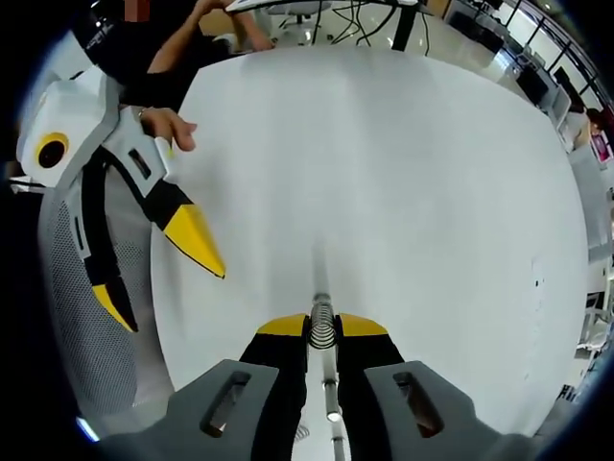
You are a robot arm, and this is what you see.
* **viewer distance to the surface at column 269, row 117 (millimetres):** 236
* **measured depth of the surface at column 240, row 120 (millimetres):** 237
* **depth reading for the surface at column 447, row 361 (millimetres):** 164
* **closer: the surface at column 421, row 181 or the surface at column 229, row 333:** surface at column 229, row 333
